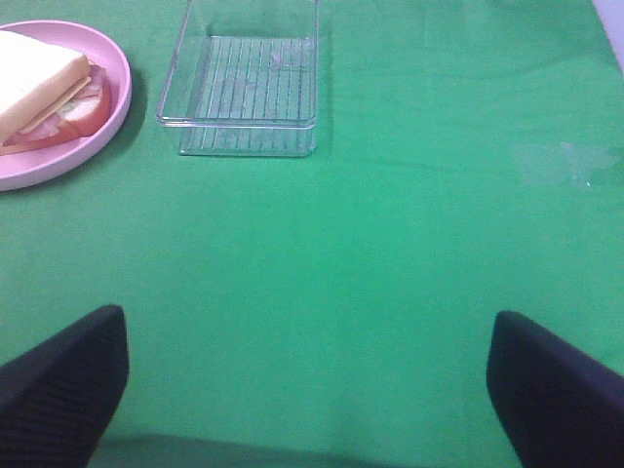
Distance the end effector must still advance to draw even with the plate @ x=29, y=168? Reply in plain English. In the pointing direction, the distance still to close between the jaws and the plate @ x=29, y=168 is 0.307 metres.
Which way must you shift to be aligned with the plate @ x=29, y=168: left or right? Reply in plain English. Relative to the gripper, the plate @ x=29, y=168 is on the left.
